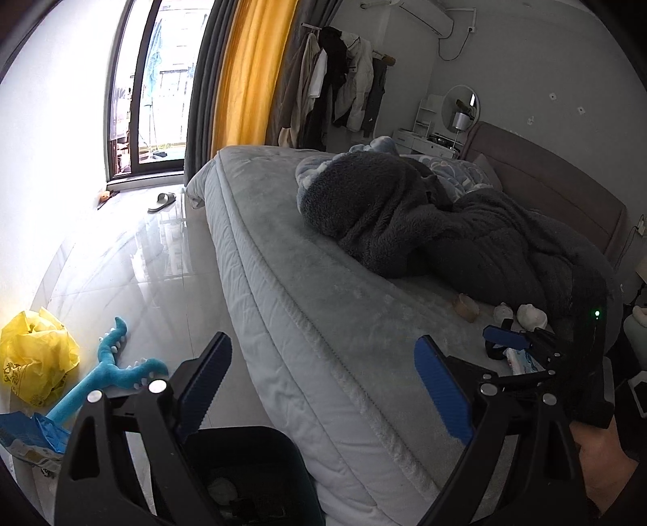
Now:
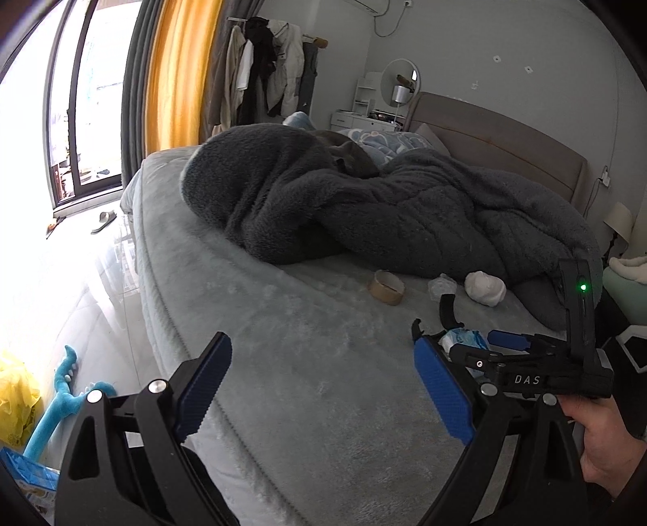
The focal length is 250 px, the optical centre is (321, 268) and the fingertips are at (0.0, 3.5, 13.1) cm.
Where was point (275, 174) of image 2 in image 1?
[394, 202]
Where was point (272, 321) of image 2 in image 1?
[395, 323]
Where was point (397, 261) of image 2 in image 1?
[474, 288]
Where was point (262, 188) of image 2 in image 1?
[382, 212]
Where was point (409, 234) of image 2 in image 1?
[485, 268]
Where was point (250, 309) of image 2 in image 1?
[376, 312]
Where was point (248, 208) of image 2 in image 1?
[369, 226]
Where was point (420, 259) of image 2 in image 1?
[490, 288]
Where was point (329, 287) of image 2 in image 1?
[427, 301]
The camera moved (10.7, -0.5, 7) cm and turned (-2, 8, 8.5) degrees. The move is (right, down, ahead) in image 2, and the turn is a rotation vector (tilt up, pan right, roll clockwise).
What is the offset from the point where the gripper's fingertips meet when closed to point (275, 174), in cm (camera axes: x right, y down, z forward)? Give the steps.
Match in image 1: (394, 202)
Lens distortion: too large to triangulate
Depth by eye: about 31.2 cm
Right of the camera: about -6.2 cm
Down from the camera: about -12.5 cm
From the fingertips = (right, down, depth) - fingertips = (-6.2, -12.5, 31.2) - (0.0, 3.5, 13.1) = (-6.2, -16.0, 18.1) cm
Would the fingertips close on that exact spot? no
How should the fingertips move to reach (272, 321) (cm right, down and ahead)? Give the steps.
Match in image 1: (395, 323)
Lens distortion: too large to triangulate
Depth by eye: about 23.8 cm
Right of the camera: about -4.8 cm
Down from the camera: about 5.2 cm
From the fingertips = (right, down, depth) - fingertips = (-4.8, 5.2, 23.8) - (0.0, 3.5, 13.1) = (-4.8, 1.7, 10.7) cm
Would the fingertips close on that exact spot? no
